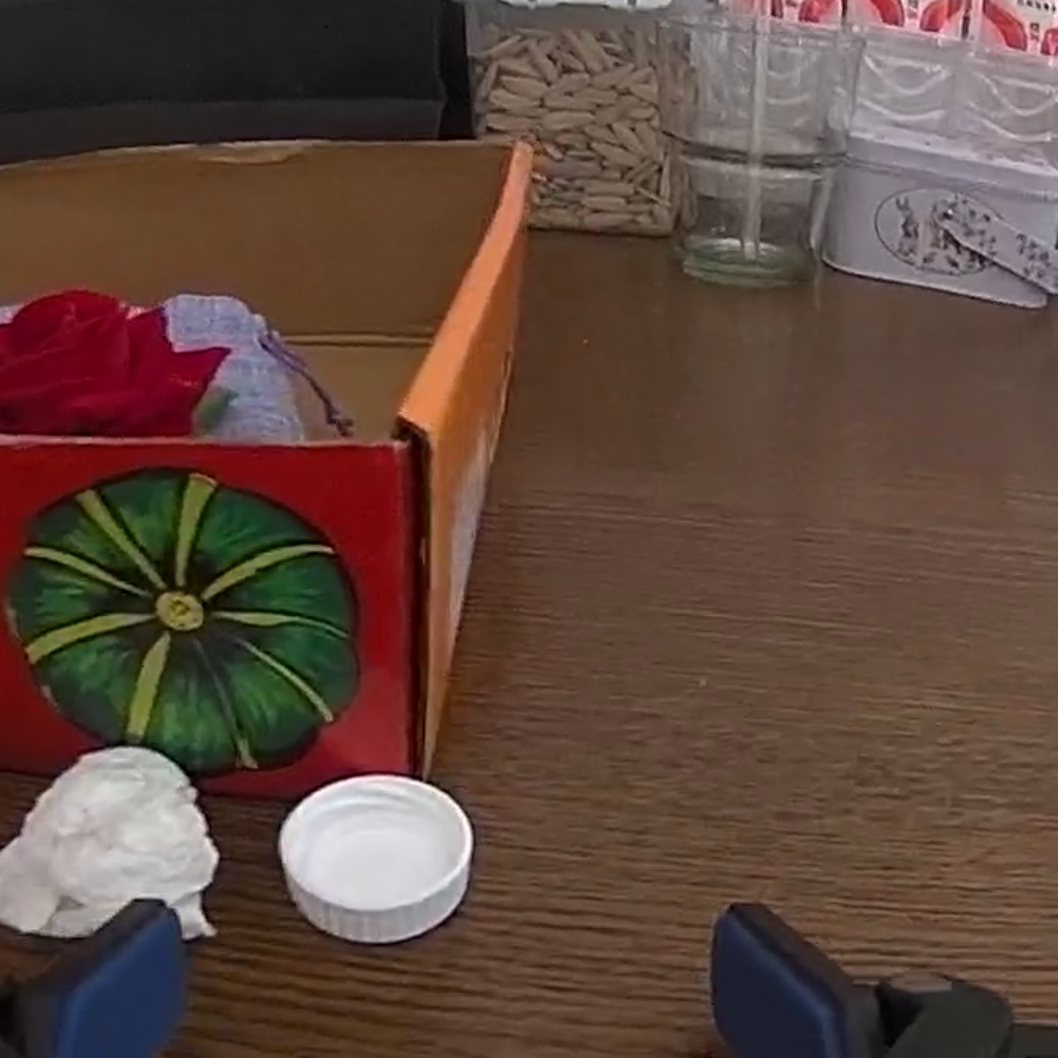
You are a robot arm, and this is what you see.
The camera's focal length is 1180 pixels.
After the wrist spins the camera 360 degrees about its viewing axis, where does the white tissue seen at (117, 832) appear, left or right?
left
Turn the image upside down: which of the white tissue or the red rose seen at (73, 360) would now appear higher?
the white tissue
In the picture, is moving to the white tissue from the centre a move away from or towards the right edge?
away from
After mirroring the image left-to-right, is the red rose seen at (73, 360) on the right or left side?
right
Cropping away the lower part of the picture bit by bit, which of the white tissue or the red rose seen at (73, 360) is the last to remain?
the red rose
